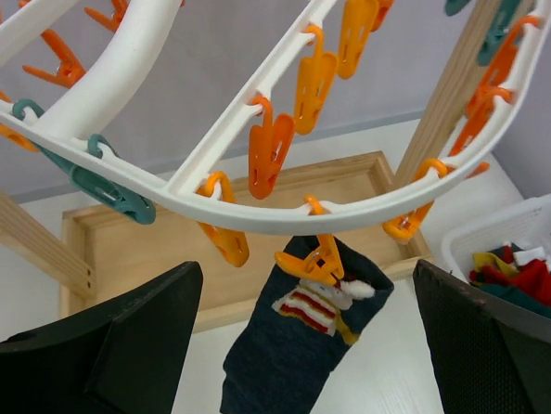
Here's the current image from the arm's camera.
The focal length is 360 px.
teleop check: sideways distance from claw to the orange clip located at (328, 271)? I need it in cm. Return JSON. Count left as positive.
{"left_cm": -1.6}
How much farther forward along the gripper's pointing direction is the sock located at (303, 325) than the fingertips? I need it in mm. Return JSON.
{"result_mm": 31}
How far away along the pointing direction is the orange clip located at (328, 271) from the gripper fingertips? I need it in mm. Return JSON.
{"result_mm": 43}
